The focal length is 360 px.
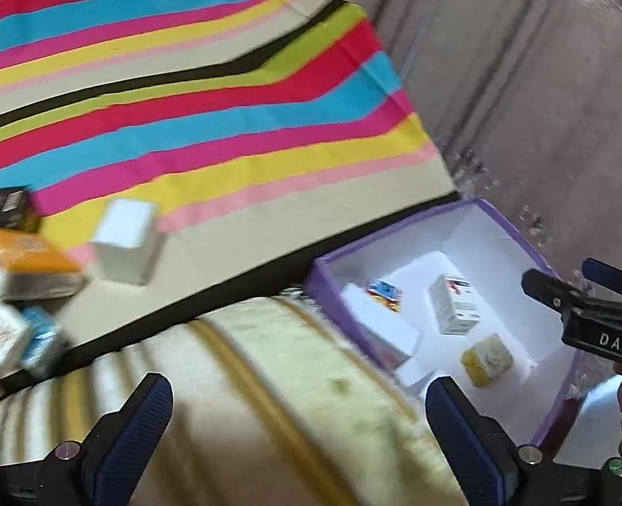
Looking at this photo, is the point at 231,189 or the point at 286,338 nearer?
the point at 286,338

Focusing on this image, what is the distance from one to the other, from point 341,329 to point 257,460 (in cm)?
15.0

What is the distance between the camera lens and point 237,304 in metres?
0.237

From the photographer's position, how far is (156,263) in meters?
0.239

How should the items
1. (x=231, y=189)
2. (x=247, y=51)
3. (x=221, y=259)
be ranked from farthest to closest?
(x=247, y=51), (x=231, y=189), (x=221, y=259)

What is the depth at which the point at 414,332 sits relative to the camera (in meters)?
0.317

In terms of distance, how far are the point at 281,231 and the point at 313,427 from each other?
0.186m

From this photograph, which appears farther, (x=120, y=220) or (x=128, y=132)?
(x=128, y=132)

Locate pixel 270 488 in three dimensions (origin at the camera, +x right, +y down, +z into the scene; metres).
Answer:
(-0.014, 0.085, 0.106)

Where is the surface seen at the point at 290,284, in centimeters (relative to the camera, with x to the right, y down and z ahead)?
(-1.6, 2.6, 28.5)

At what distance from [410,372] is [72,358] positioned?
324 mm

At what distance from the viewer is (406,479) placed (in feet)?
0.389

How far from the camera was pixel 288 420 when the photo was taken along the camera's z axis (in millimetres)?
135

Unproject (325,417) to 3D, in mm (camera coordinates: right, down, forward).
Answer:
(7, 70, 140)

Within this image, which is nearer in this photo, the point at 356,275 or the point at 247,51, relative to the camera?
the point at 356,275

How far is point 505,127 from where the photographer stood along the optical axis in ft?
2.844

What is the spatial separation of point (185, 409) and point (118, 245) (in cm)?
11.2

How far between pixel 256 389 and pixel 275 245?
151 mm

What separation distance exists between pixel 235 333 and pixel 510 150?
99.9cm

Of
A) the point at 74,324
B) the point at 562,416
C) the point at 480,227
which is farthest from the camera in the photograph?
the point at 562,416

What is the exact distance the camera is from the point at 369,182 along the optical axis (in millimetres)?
384

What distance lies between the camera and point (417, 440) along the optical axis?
0.455 feet

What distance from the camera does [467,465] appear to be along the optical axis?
0.071 m
